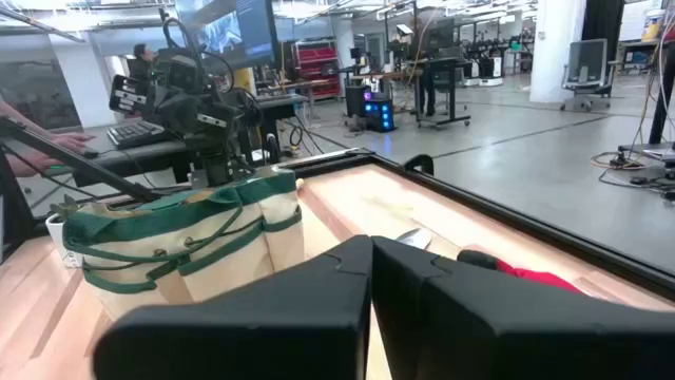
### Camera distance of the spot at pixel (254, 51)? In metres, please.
Approx. 1.03 m.

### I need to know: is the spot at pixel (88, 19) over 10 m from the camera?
No.

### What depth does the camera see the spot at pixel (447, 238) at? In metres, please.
Approx. 0.48 m.

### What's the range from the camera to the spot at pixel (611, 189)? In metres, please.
Approx. 2.63 m.

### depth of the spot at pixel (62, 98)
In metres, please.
Approx. 4.41 m.

